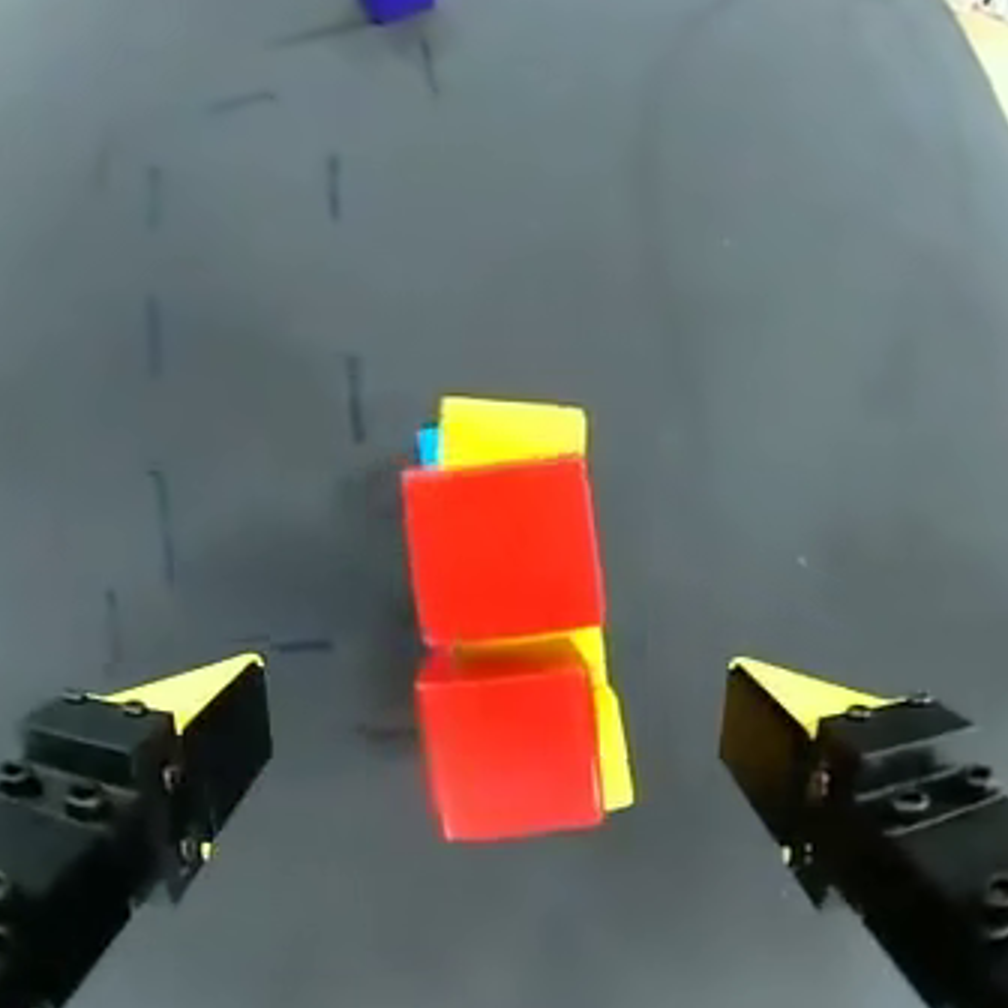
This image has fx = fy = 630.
Q: width of the red cube at pixel (505, 565)? Reply in plain English.
A: The true width of the red cube at pixel (505, 565) is 3.1 cm.
Q: Could you estimate how far the red cube at pixel (505, 565) is from the camera? Reply in plain English.
A: Along the camera's viewing axis, the red cube at pixel (505, 565) is 10.3 cm out.
